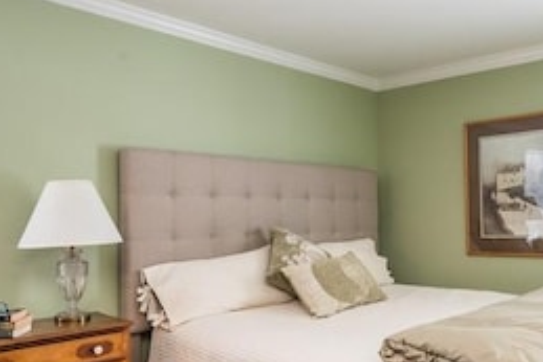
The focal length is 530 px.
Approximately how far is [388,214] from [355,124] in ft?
2.60

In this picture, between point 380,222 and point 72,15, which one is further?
point 380,222

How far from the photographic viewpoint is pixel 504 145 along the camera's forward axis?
11.6 feet

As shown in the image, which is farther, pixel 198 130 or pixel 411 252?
pixel 411 252

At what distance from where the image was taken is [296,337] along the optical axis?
2.25 meters

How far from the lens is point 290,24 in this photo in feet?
10.7

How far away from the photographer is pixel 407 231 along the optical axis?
4169mm

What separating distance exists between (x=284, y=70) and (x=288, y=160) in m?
0.64

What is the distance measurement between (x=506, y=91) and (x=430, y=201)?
0.99m

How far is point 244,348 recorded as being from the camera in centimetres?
225

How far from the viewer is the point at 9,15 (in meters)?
2.77

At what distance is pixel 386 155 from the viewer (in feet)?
14.4

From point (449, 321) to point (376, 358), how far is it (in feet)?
1.00

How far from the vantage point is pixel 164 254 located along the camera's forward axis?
3.03m

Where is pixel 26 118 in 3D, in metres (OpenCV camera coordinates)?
(-1.14, -0.29, 2.77)

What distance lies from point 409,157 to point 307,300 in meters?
1.88

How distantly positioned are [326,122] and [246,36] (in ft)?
3.06

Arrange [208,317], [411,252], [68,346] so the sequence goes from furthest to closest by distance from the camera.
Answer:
[411,252], [208,317], [68,346]

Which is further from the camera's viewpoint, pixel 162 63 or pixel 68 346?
pixel 162 63

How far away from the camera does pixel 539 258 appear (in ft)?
11.0

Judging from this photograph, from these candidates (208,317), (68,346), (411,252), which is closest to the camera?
(68,346)

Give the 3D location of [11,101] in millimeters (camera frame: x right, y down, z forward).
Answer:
(-1193, -365, 2743)

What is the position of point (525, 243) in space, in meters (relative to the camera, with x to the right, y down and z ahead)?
(1.76, 0.43, 3.41)
